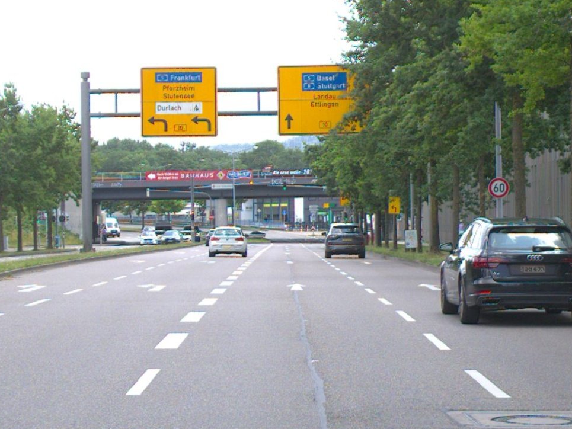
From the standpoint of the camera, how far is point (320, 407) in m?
15.2

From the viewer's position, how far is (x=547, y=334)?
2450 cm

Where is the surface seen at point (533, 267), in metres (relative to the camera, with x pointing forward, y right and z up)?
(26.03, 3.17, -0.68)

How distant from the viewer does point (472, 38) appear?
51.6 meters

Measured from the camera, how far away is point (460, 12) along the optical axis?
52724mm

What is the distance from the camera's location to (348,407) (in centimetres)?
1523

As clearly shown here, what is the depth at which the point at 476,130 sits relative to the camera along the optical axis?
65674mm

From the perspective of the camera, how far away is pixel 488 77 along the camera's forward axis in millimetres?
55681

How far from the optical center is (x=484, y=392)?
16794mm

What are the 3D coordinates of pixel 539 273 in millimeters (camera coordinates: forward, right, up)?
(25770, 3212, -741)

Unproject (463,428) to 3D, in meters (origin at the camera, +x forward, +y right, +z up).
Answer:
(13.87, 1.22, -1.45)

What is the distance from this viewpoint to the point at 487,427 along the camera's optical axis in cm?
1403
